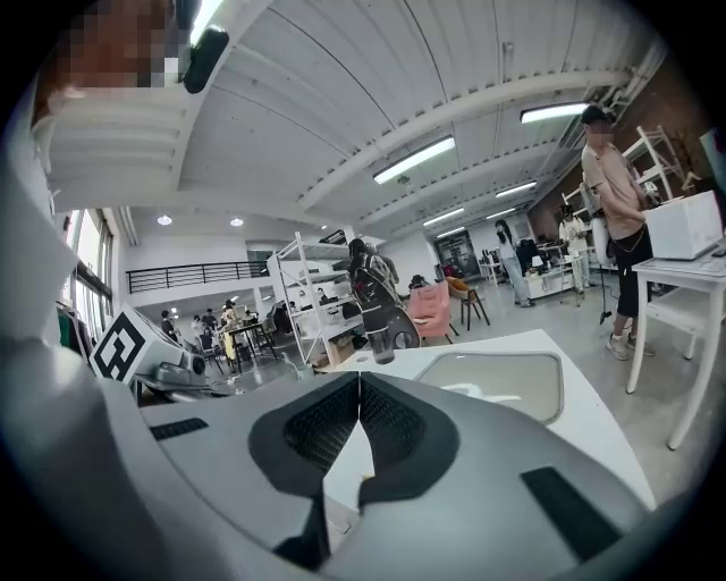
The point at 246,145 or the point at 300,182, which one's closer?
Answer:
the point at 246,145
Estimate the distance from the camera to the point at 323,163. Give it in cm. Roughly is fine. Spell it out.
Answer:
two hundred fifteen centimetres
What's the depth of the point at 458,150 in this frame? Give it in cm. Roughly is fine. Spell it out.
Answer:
two hundred twenty-eight centimetres
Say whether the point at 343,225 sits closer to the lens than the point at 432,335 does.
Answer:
no
